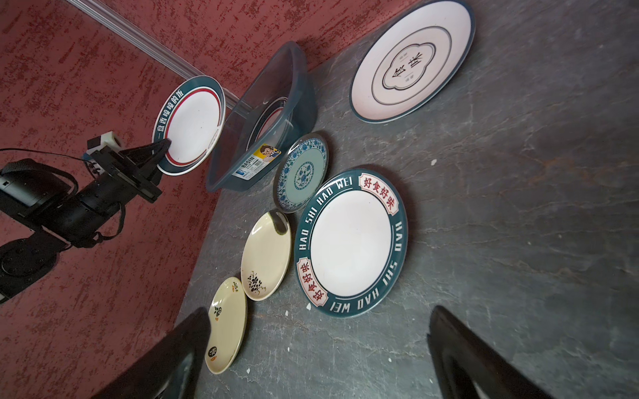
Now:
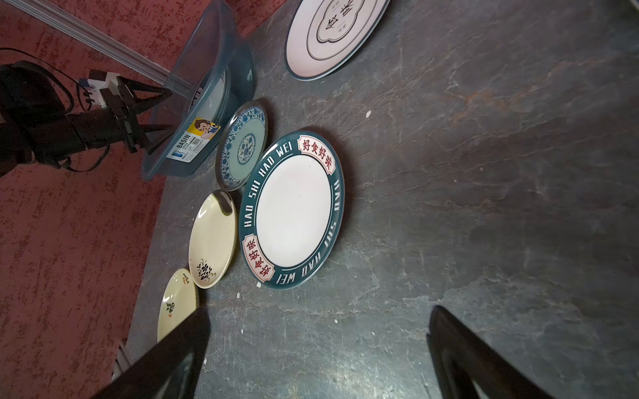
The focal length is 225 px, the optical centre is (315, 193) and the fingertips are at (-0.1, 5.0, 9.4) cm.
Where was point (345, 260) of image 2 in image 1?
[402, 300]
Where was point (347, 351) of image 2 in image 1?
[401, 393]
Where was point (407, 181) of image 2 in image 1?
[474, 234]
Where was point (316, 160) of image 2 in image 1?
[377, 198]
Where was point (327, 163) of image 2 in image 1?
[389, 203]
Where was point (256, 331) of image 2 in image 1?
[303, 352]
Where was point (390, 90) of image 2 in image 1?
[458, 143]
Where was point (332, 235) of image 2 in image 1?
[392, 275]
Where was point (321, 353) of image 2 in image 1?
[373, 389]
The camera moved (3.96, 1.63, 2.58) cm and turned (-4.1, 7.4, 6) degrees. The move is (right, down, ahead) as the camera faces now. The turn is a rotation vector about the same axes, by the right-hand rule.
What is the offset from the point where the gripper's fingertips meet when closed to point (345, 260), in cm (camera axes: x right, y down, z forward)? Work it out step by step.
Same point in image 1: (402, 300)
Lens distortion: small
With the camera's turn undone = (402, 300) rotated by (4.1, -7.4, -6) degrees = (377, 269)
Parallax in x = 377 - 345 = 32 px
Pixels from centre = 377 - 315 = 62 px
Depth = (focal length * move right - pixels from centre * move ahead) / parallax = (225 * 3.96 - 62 * 2.58) / 32 = (891 - 159.96) / 32 = 731.04 / 32 = 22.8 cm
Right of the camera ~ 3.0 cm
Down from the camera ~ 6.3 cm
From the fingertips = (right, down, depth) - fingertips = (3.0, 6.3, 22.8) - (-0.1, 5.0, 9.4) = (3.1, 1.3, 13.4) cm
Between the fingers? no
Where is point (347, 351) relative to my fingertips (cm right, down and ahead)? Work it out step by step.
Same point in image 1: (401, 393)
Lens distortion: small
With the camera's turn undone = (401, 393) rotated by (4.1, -7.4, -6) degrees = (383, 351)
Parallax in x = 383 - 347 = 36 px
Pixels from centre = 383 - 315 = 68 px
Depth = (focal length * move right - pixels from centre * move ahead) / parallax = (225 * 3.96 - 68 * 2.58) / 36 = (891 - 175.44) / 36 = 715.56 / 36 = 19.9 cm
Right of the camera ~ 2.8 cm
Down from the camera ~ 13.1 cm
From the fingertips = (right, down, depth) - fingertips = (2.8, 13.1, 19.9) - (-0.1, 5.0, 9.4) = (2.9, 8.1, 10.5) cm
Between the fingers? no
